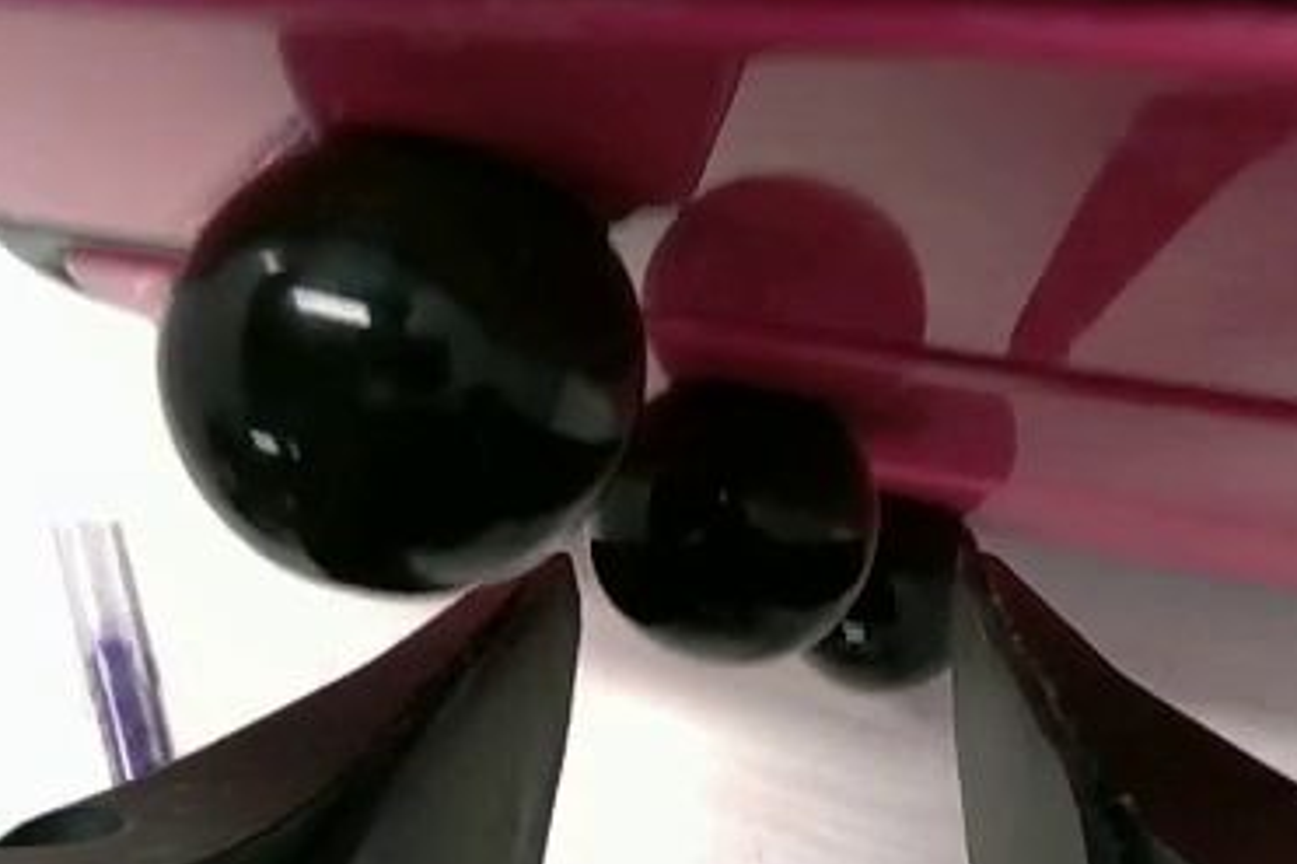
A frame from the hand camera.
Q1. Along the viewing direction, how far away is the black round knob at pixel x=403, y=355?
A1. about 7.8 centimeters

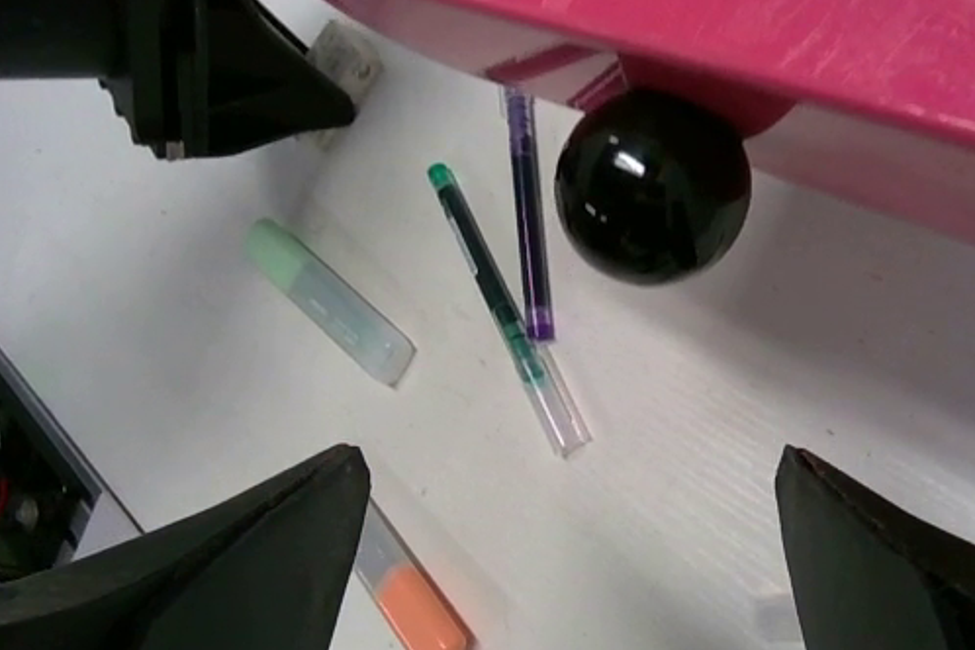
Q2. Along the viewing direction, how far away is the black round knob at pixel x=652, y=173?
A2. about 11.5 centimeters

